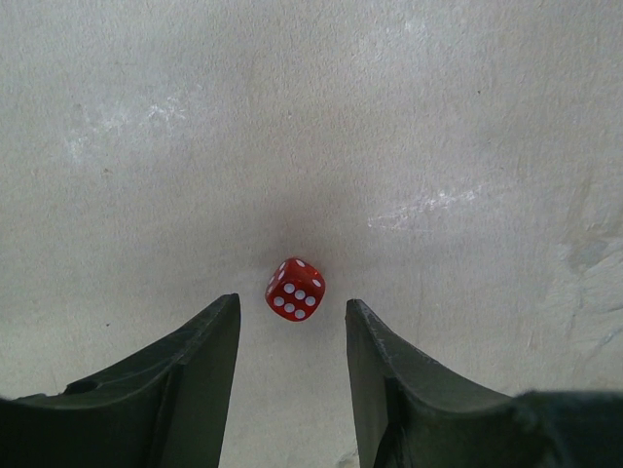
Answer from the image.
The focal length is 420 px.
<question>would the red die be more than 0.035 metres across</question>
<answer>no</answer>
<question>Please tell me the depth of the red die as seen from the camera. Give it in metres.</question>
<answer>0.155</answer>
